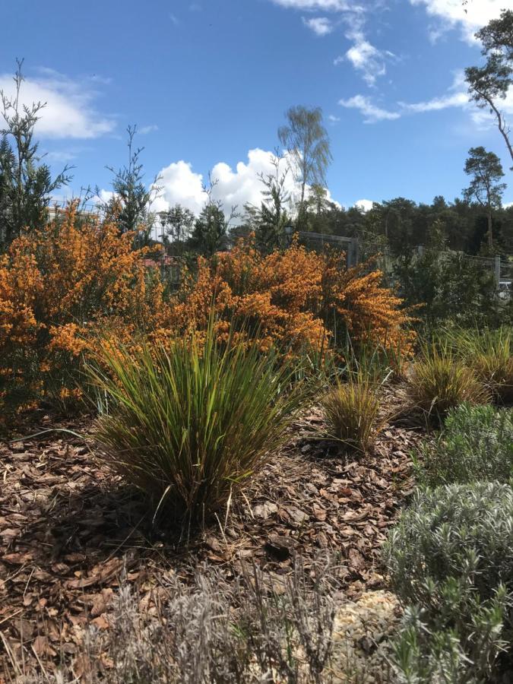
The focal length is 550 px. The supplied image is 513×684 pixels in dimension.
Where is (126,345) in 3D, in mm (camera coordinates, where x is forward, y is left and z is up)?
(3750, 891, -23)

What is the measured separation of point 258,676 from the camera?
145cm

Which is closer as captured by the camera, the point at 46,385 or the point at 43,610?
the point at 43,610

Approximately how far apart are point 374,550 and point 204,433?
1007 mm

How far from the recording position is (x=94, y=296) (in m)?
4.61

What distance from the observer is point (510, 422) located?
335 cm

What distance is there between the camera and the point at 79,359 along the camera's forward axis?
408 centimetres

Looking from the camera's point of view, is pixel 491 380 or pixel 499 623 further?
pixel 491 380

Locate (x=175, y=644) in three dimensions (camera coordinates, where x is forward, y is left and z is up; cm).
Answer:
(152, 23, -84)

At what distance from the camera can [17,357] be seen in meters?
4.00

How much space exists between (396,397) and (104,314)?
263 cm

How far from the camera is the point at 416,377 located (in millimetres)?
4695

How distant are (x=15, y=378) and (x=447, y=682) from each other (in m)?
3.43

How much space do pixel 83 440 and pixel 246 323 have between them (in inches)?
78.1

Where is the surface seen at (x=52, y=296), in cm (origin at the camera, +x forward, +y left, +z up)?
(423, 158, 35)

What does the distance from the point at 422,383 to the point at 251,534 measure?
235cm

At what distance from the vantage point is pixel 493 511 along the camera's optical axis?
1.81 m

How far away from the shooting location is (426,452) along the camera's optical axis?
343 cm

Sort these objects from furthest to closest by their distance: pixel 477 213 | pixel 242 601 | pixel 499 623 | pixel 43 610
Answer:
pixel 477 213
pixel 43 610
pixel 242 601
pixel 499 623

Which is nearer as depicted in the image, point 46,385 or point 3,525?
point 3,525

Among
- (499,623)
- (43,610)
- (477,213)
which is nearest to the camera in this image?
(499,623)

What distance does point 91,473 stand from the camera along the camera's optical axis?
314cm

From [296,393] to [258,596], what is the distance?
227 centimetres
